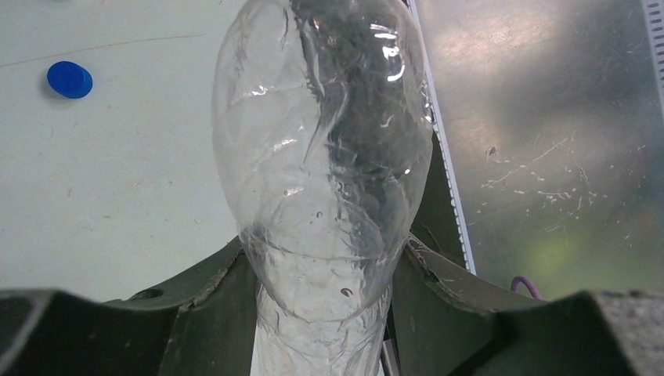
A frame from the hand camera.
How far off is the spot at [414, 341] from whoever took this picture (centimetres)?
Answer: 10.1
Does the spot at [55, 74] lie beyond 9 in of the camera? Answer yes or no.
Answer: yes
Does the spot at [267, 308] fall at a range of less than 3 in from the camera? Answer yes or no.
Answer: no
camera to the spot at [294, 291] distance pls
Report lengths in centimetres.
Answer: 9.4
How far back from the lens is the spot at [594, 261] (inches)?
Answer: 17.0
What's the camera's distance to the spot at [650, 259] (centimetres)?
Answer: 45.2
